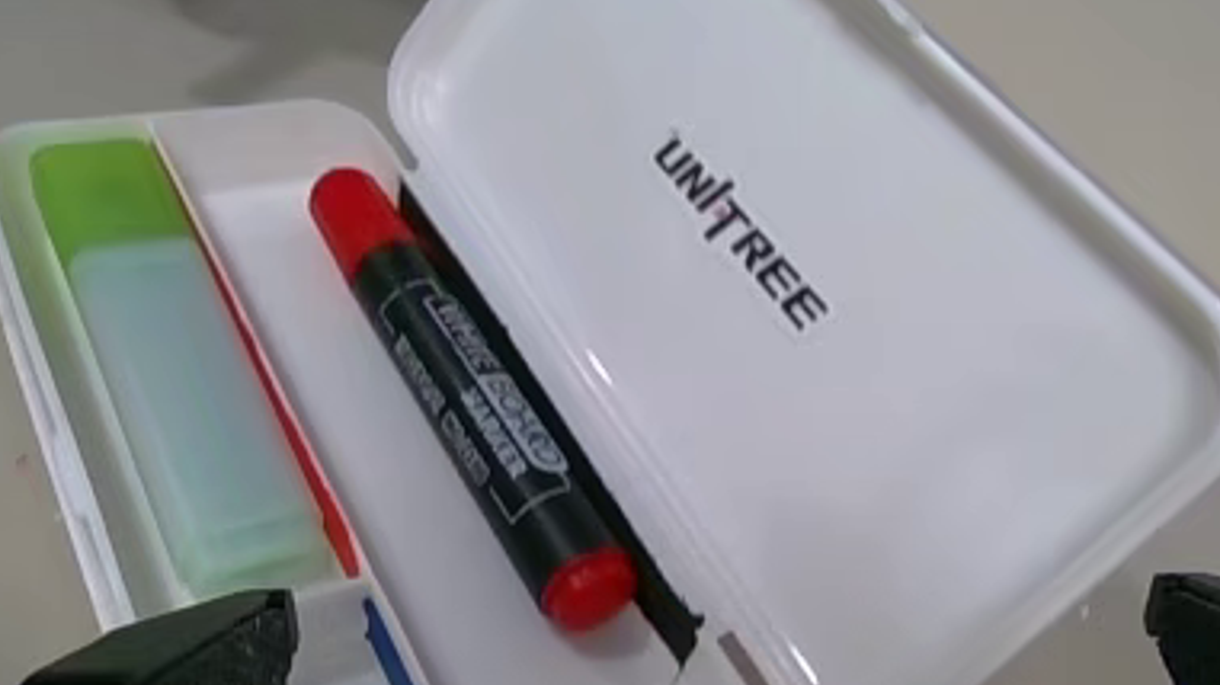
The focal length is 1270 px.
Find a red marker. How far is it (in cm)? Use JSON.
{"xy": [491, 430], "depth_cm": 23.8}
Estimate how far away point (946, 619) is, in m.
0.195
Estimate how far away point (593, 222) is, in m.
0.249
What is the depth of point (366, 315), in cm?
26.8
